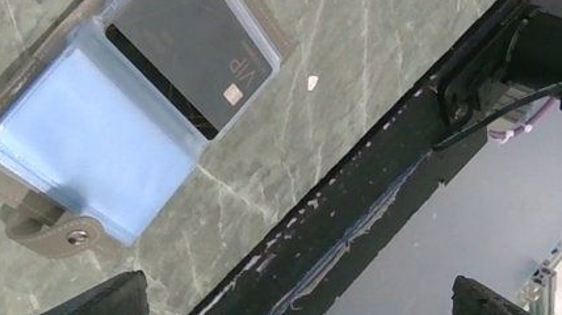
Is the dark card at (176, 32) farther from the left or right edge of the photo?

right

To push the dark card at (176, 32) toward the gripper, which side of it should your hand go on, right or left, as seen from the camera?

left

